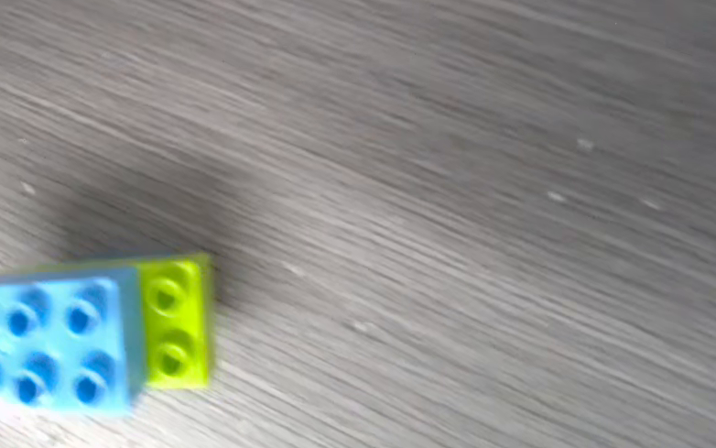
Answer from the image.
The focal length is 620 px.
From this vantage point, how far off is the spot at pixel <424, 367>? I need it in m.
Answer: 0.196 metres
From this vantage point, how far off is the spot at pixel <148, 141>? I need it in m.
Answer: 0.189 metres
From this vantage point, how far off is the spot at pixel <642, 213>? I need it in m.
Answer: 0.194 metres
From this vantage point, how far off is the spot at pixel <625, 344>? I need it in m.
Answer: 0.196 metres
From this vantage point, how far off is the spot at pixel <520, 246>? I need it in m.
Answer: 0.194 metres
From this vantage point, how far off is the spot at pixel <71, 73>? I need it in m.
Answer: 0.187 metres
